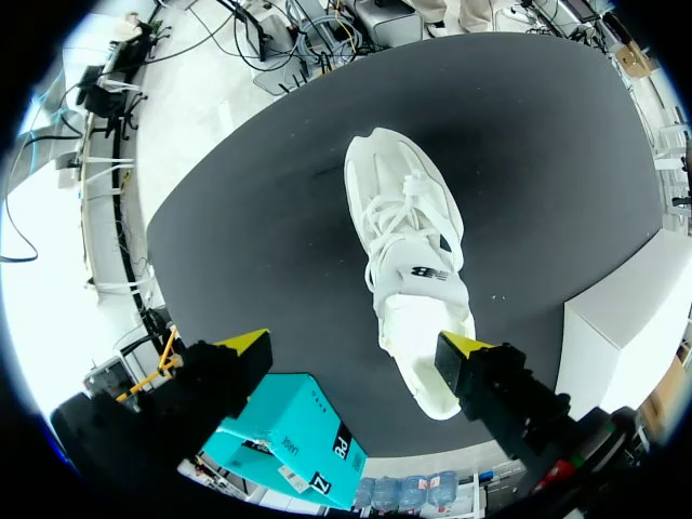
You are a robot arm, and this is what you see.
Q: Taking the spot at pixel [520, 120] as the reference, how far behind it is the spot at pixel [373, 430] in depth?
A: ~15.2 cm.
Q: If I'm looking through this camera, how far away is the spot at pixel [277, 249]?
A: ~30.3 cm.
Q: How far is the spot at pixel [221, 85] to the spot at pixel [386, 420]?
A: ~193.9 cm.
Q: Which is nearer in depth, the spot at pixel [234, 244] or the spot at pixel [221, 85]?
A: The spot at pixel [234, 244].
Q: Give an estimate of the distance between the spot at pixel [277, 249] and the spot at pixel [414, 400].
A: ~31.5 cm.
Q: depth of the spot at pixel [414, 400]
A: ~30.0 cm.
